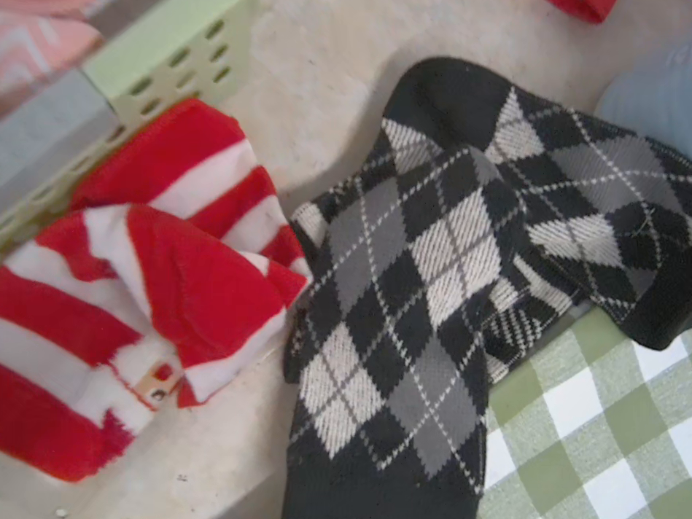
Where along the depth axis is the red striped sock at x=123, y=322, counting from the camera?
7.1 inches.
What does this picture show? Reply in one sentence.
Patterned socks, some argyle and some red-and-white striped, lie on a pale surface beside a green basket with holes and a green-and-white checked item.
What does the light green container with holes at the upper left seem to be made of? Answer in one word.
Plastic
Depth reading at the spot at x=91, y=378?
6.8 inches.
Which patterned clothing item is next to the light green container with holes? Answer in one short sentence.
The red-and-white striped sock is next to it.
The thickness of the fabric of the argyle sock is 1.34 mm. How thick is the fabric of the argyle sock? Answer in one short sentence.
The fabric is 1.34 mm thick.
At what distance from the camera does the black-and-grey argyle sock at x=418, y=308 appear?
6.7 inches.
